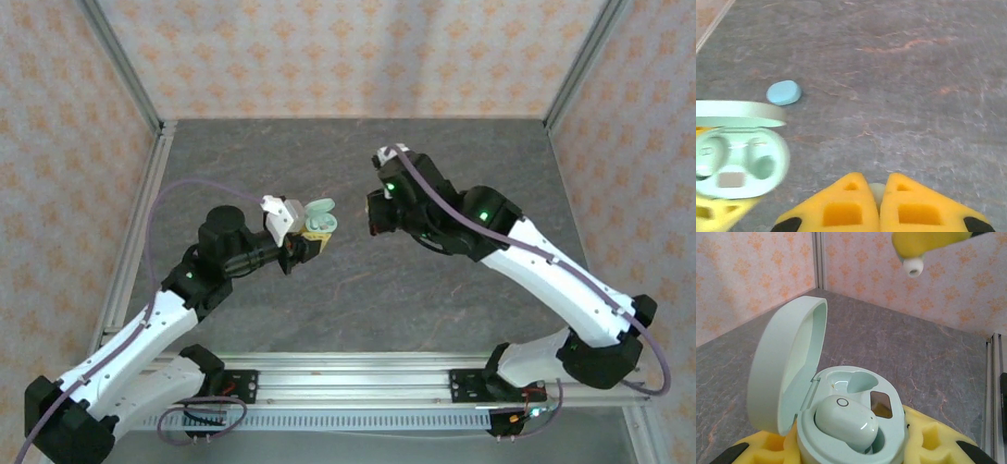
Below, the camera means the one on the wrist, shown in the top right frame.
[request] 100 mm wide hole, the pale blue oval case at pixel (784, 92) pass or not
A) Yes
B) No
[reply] A
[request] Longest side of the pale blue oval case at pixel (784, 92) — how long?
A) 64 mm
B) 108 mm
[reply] A
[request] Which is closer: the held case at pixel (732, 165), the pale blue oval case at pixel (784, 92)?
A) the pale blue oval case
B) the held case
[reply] B
